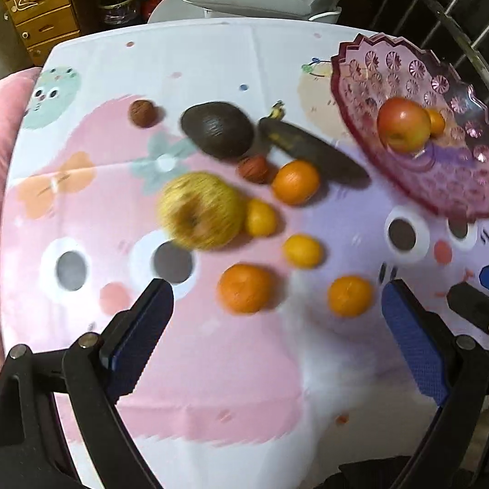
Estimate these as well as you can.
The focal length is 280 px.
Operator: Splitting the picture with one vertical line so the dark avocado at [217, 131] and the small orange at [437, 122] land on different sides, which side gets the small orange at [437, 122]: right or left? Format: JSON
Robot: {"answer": "right"}
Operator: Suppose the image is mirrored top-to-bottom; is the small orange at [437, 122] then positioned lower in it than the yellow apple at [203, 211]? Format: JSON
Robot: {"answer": "yes"}
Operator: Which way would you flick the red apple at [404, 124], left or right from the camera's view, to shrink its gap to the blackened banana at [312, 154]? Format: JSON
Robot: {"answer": "left"}
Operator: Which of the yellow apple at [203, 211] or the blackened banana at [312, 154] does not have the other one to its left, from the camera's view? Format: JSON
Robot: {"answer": "the yellow apple"}
